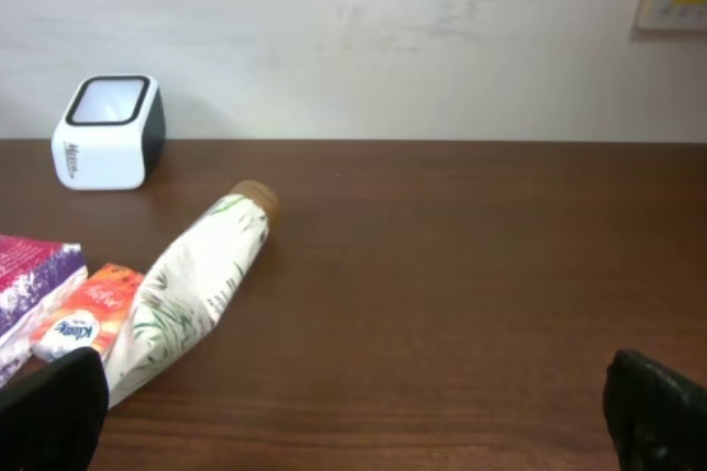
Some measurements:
Operator: Is nudging the white tube to the right in the camera frame the way to close the gap between it and the gripper?
Robot: yes
Operator: If the image were mistakenly rotated a full 360 degrees, which side of centre would the snack bag near (82,326) land on, right or left?
Robot: left
